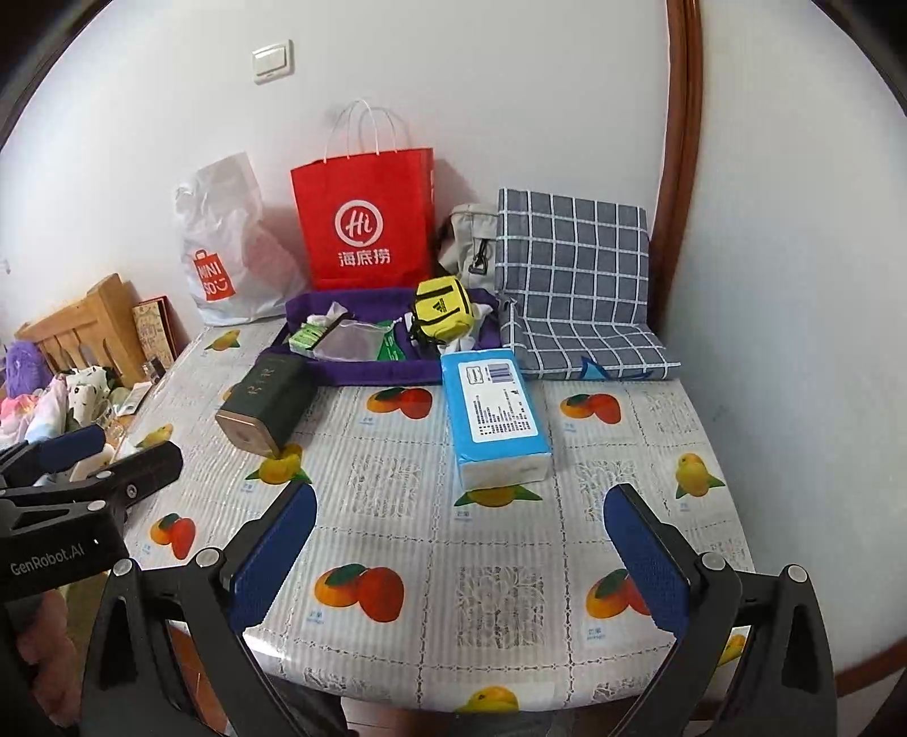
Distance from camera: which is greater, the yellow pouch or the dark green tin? the yellow pouch
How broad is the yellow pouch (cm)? approximately 8.5 cm
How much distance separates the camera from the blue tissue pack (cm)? approximately 34.7 cm
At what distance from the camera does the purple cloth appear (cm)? approximately 44.1 cm
